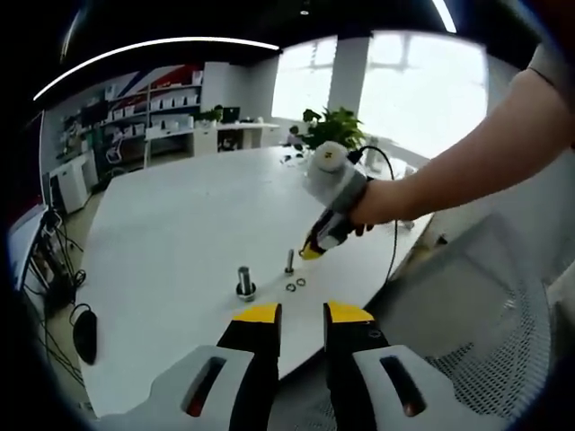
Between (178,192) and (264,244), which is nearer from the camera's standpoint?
(264,244)

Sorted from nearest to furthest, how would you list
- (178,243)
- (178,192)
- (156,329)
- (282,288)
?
(156,329) → (282,288) → (178,243) → (178,192)

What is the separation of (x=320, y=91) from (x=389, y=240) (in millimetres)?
3605

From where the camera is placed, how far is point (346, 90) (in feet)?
8.440

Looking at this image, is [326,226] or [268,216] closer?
[326,226]

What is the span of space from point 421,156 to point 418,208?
2601 mm

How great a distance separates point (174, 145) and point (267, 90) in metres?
2.845

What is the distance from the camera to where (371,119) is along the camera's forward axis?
98.60 inches

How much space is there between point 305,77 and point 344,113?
3.274 meters

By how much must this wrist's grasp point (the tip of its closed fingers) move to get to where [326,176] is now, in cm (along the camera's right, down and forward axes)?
(3.5, -10.2, 10.2)

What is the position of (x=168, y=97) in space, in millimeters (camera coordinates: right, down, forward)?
(-3527, -3268, 3398)

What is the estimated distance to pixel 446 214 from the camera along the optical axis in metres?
1.890

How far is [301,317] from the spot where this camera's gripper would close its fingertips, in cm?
20.3

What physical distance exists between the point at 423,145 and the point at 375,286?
2.591 metres

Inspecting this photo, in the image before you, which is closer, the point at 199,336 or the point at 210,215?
the point at 199,336

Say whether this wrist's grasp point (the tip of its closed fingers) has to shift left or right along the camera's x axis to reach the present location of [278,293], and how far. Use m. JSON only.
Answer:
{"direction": "left", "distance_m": 0.038}

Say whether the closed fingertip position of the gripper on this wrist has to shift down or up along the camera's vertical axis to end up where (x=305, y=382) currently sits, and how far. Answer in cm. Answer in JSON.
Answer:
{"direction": "down", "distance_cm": 18.5}

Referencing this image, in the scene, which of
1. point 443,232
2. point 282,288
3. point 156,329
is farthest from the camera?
point 443,232

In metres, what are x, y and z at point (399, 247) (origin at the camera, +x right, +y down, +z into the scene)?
(0.288, 0.081, 0.495)

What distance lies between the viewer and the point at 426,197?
18.6 cm

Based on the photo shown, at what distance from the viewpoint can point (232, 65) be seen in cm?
397.8

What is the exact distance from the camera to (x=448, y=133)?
5.733 feet

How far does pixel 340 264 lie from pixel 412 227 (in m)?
0.355

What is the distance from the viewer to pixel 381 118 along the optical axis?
7.842 feet

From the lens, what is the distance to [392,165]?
1.529 m

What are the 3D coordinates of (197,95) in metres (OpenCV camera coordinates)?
(-2.818, -3.390, 3.847)

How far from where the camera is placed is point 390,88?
2.091m
